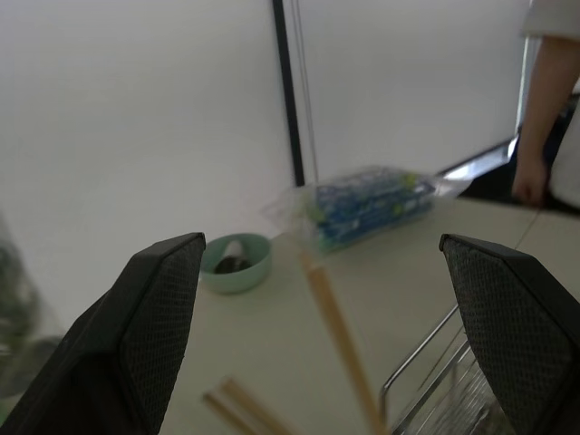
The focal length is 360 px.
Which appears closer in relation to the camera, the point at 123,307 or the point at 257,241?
the point at 123,307

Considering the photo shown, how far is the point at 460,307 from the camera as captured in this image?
0.097 m

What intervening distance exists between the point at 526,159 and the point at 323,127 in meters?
0.476

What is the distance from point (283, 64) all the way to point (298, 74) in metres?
0.044

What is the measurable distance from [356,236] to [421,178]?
217mm

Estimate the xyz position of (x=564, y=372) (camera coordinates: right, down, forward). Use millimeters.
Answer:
(47, 26, 60)

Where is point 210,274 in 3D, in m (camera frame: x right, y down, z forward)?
(-0.126, 0.090, 0.576)

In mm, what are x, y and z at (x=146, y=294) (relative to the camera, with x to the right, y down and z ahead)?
(-26, 14, 66)

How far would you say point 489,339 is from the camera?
8.0cm

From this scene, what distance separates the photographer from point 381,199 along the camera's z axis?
0.721m

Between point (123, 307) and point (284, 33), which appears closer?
point (123, 307)

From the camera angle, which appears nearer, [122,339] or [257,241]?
[122,339]

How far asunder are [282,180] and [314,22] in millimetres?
342

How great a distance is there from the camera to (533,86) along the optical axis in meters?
0.794

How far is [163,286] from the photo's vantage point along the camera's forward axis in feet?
0.237

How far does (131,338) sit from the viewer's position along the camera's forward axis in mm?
61

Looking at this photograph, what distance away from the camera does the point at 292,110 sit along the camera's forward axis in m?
0.783

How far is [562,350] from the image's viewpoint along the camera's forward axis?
60 millimetres

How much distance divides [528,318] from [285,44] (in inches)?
30.46

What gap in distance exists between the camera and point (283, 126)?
76.5cm

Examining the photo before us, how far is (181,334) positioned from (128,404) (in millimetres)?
20
